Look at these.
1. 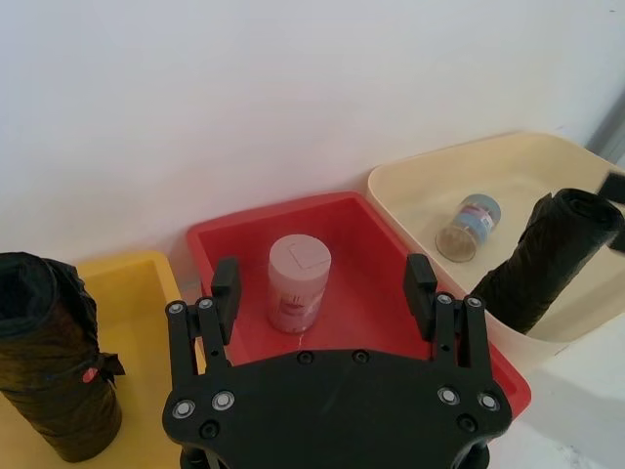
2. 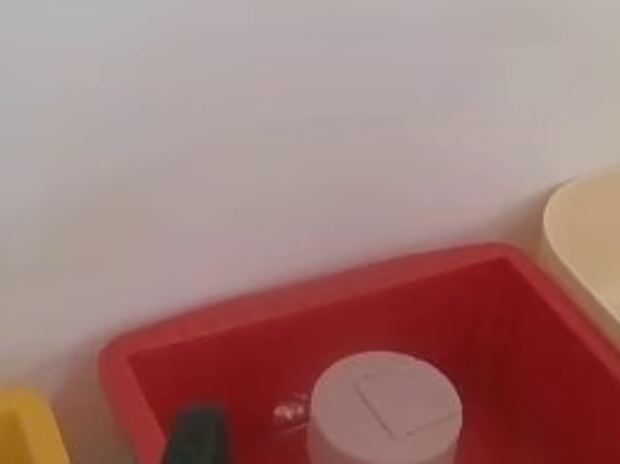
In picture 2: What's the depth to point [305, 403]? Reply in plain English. From where the picture was taken, point [305, 403] is about 38.7 centimeters away.
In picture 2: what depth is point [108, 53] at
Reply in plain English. Point [108, 53] lies at roughly 29.4 centimeters from the camera.
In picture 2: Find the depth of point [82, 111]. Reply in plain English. Measured from the camera, point [82, 111] is 30.0 centimeters away.
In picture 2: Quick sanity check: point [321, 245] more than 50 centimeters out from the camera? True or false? false
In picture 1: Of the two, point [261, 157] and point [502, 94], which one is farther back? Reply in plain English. Between point [502, 94] and point [261, 157], the one that lies farther from the camera is point [502, 94].
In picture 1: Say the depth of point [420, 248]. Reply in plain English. Judging by eye, point [420, 248] is 34.1 centimeters from the camera.
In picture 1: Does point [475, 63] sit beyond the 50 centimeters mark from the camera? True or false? false
